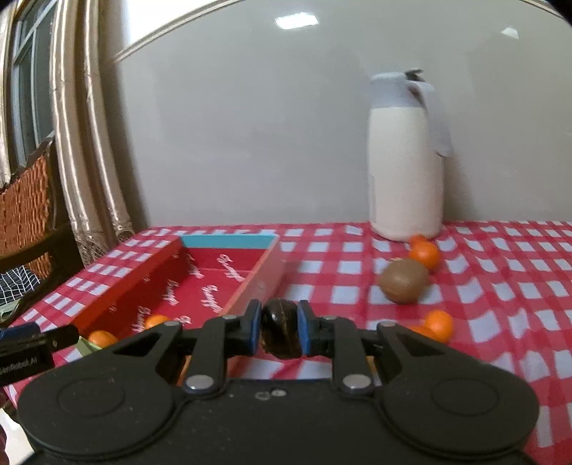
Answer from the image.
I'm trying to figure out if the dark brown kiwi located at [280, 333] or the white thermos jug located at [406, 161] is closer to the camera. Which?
dark brown kiwi
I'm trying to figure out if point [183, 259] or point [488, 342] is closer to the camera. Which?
point [488, 342]
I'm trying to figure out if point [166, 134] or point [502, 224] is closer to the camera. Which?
point [502, 224]
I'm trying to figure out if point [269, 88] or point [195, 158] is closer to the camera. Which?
point [269, 88]
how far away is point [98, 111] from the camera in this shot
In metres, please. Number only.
0.562
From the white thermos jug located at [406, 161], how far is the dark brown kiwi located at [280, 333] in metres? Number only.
0.333
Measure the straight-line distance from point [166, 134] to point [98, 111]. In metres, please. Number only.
0.244
